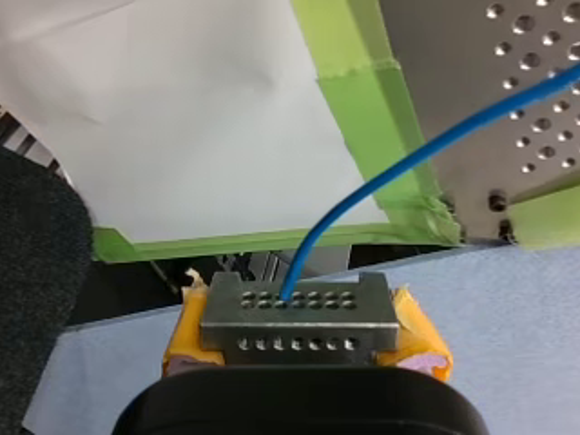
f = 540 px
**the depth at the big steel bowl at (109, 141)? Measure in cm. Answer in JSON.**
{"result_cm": null}

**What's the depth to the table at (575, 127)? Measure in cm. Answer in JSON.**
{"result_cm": 27.9}

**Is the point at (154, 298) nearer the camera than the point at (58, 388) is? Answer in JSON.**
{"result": false}

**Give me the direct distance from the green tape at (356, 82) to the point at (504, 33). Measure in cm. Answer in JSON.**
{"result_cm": 7.4}

